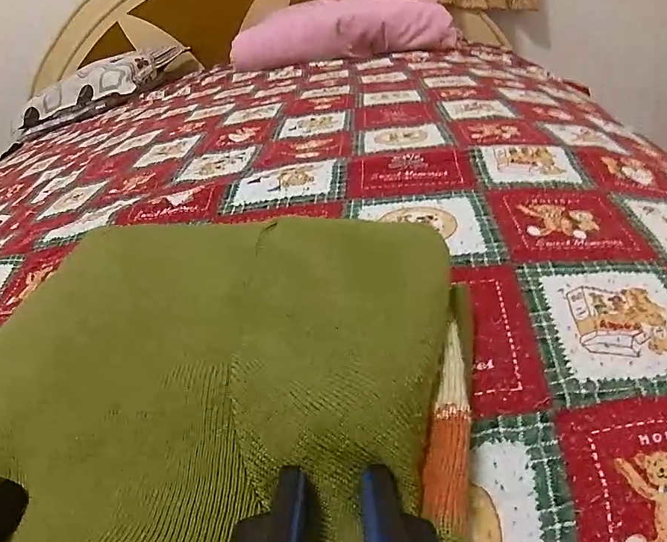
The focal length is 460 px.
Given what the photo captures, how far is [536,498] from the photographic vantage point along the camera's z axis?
12.1cm

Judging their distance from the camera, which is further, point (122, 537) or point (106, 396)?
point (106, 396)

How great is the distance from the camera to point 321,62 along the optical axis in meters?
1.006

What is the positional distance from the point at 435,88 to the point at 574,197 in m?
0.394

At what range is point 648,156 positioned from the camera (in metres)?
0.389

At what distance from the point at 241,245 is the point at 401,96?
0.473m

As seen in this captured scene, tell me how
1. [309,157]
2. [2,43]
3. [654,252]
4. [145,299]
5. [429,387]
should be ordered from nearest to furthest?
[429,387], [145,299], [654,252], [309,157], [2,43]

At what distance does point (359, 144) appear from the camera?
0.430 metres

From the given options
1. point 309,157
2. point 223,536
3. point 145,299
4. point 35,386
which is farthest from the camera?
point 309,157

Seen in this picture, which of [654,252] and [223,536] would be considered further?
[654,252]

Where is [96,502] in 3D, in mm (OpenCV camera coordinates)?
(-68, 63, 105)

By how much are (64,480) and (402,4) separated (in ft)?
3.885

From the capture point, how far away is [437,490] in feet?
0.333

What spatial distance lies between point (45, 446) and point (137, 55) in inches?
58.94

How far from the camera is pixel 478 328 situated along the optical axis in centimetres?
19.2

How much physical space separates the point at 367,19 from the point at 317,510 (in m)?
1.111

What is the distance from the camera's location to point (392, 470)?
0.334 ft

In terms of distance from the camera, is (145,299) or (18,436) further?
(145,299)

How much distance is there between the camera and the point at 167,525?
0.098 m

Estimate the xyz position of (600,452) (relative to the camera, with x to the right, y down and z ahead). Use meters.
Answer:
(0.093, 0.058, 0.129)

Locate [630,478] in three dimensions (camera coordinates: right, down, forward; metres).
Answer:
(0.100, 0.063, 0.117)

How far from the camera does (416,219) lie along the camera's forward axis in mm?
283

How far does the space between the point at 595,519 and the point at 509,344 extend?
0.084 meters
